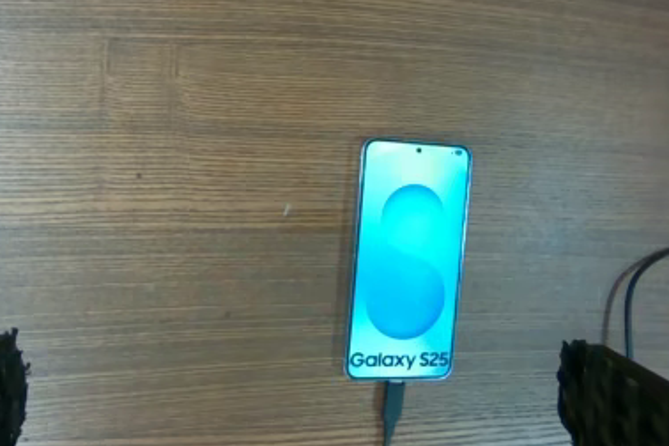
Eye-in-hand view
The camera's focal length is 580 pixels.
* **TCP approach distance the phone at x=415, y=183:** 0.237 m
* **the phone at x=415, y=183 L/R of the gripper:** Right
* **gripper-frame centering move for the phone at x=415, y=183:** 0.067 m to the right, then 0.088 m down
